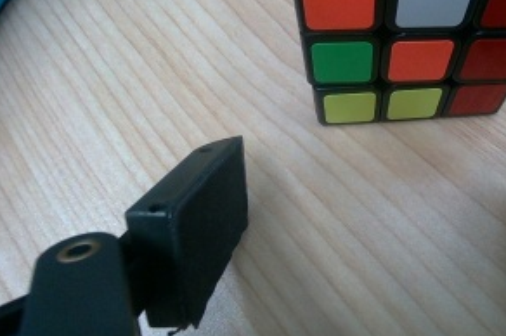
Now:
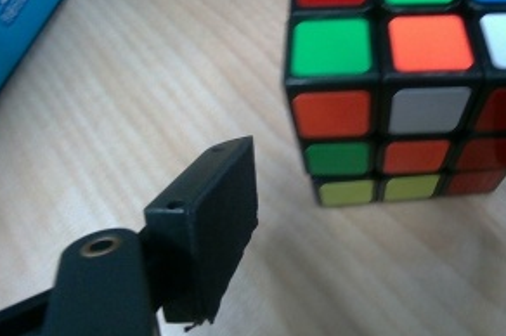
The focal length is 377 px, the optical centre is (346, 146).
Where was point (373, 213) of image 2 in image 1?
[377, 136]
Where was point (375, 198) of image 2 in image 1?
[377, 116]
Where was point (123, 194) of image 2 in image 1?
[126, 112]
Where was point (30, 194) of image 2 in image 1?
[32, 110]
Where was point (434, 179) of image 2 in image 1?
[437, 93]
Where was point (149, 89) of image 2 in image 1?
[151, 14]
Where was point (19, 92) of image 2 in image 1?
[19, 15]
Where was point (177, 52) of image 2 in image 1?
out of view
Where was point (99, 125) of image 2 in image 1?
[101, 47]
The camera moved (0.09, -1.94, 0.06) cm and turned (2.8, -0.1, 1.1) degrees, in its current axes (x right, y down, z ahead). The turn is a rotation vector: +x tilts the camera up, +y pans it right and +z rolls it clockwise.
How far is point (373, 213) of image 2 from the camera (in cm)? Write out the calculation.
In image 1: (377, 136)
Lens distortion: small
With the camera's turn undone = (377, 136) rotated by (-2.8, 0.1, -1.1) degrees = (378, 154)
Shift in y = 154 - 213 = -59 px
Pixels from centre = 154 - 146 = 8 px
Depth = (focal length · move down - pixels from centre · move ahead) / shift = (377 · (-1.94) - 8 · 0.06) / (-59) = (-731.38 - 0.48) / (-59) = -731.86 / (-59) = 12.4 cm
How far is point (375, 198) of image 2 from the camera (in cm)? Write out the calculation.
In image 1: (377, 116)
Lens distortion: small
With the camera's turn undone = (377, 116) rotated by (-2.8, 0.1, -1.1) degrees = (377, 134)
Shift in y = 134 - 198 = -64 px
Pixels from centre = 134 - 146 = -12 px
Depth = (focal length · move down - pixels from centre · move ahead) / shift = (377 · (-1.94) - (-12) · 0.06) / (-64) = (-731.38 - (-0.72)) / (-64) = -730.66 / (-64) = 11.4 cm
